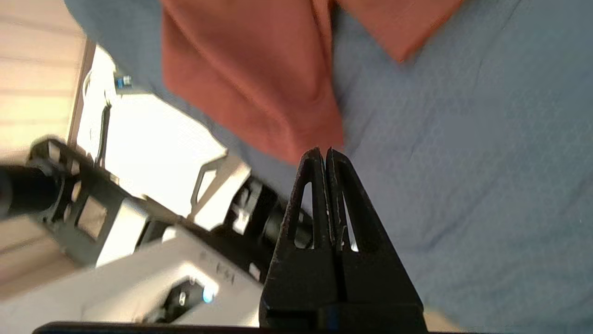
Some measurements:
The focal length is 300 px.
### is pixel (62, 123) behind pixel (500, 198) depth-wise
yes

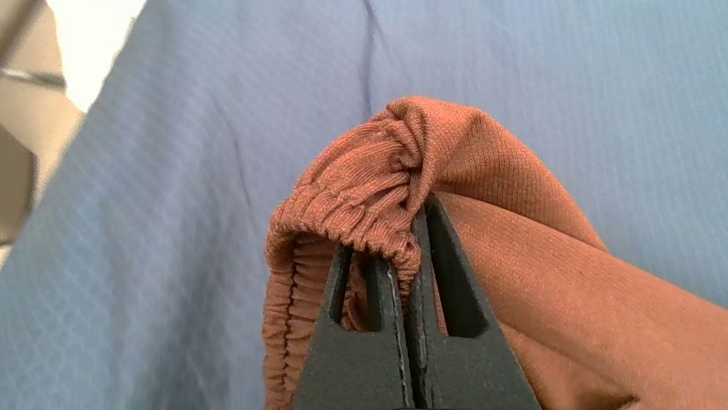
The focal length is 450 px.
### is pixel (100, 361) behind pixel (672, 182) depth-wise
no

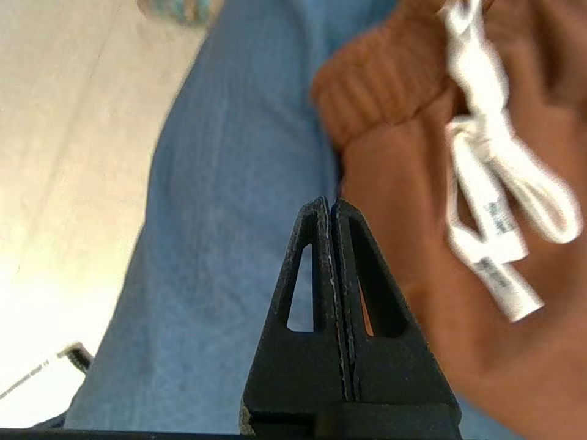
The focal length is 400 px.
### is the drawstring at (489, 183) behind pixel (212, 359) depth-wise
no

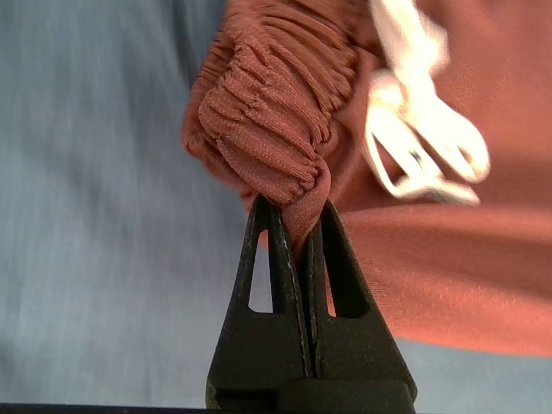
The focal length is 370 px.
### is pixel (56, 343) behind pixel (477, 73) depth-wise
no

